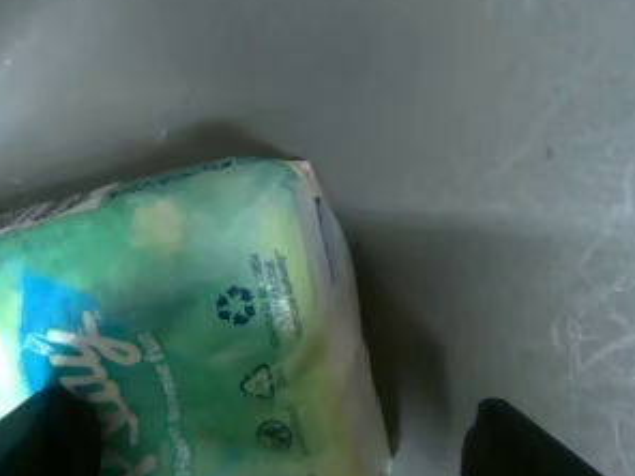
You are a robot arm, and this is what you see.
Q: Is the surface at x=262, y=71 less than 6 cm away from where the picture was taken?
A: No.
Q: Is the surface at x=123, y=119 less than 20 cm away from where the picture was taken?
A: Yes.
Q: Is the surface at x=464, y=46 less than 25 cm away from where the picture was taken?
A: Yes.
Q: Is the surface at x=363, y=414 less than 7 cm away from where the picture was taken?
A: No.
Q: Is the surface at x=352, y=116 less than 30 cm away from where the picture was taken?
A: Yes.
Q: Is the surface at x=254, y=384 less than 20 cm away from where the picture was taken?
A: Yes.
